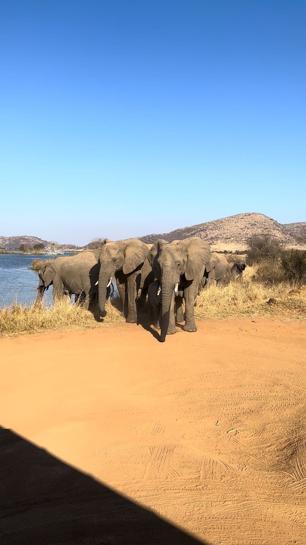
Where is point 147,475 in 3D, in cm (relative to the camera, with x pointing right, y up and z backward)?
(-5, -188, -355)

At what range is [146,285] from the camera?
11117 millimetres

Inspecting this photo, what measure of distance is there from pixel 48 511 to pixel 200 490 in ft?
4.19

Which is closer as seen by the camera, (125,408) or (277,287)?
(125,408)

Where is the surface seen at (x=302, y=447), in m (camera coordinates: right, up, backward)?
(1.56, -1.82, -3.99)

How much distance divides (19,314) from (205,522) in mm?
7845

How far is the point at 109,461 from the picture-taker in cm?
378

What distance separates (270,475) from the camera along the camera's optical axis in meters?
3.58

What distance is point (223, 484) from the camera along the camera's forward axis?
3408mm

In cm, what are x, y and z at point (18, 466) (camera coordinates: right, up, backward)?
(-131, -189, -372)

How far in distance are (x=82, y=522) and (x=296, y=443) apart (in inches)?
92.7

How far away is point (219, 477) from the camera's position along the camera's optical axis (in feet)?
11.6

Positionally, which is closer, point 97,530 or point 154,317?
point 97,530

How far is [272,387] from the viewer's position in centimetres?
571

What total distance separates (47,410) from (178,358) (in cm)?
277

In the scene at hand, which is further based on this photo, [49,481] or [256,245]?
[256,245]

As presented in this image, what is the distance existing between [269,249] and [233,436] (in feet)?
73.4

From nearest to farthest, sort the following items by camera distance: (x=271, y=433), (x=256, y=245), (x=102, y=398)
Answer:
1. (x=271, y=433)
2. (x=102, y=398)
3. (x=256, y=245)

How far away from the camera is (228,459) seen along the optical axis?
383 centimetres

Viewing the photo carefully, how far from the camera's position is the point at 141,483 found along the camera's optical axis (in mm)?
3430

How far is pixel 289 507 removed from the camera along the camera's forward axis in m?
3.12

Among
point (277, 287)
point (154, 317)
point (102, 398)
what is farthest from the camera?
point (277, 287)

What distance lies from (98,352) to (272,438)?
388 cm
